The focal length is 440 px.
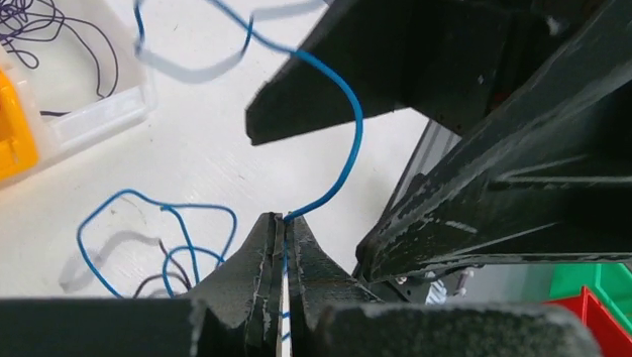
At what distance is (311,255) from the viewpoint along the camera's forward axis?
102 mm

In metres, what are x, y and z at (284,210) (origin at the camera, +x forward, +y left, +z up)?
(0.484, 0.037, -0.035)

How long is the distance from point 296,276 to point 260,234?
3.0cm

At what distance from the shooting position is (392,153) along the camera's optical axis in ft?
2.104

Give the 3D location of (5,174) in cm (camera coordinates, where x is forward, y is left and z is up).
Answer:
(31.1, 23.5, 0.2)

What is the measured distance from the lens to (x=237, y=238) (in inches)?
17.19

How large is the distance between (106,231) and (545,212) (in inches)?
13.67

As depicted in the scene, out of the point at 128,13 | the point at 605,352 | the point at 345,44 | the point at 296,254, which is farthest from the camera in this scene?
the point at 605,352

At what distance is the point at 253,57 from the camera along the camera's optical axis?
0.553 metres

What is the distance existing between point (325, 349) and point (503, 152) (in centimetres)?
7.2

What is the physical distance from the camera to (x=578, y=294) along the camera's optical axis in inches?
25.26

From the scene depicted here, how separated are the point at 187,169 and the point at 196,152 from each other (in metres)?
0.024

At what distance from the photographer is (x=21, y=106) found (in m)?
0.298

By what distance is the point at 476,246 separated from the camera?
0.111m

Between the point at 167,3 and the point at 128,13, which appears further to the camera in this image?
the point at 167,3

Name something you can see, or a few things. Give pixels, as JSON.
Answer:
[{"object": "white bin", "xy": [89, 95]}]

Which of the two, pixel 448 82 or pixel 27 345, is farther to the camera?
pixel 448 82

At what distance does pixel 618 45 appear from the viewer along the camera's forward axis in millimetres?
88
